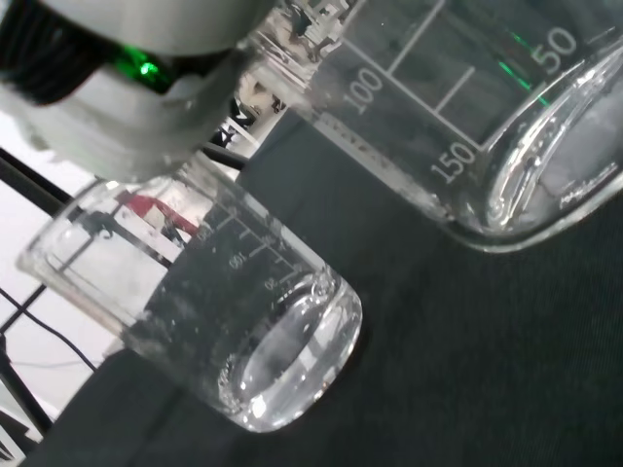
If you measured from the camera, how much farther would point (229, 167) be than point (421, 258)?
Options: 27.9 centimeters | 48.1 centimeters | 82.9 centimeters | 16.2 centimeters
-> 48.1 centimeters
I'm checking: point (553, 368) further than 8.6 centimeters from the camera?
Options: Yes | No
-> Yes
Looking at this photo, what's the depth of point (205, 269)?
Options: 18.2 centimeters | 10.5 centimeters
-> 18.2 centimeters
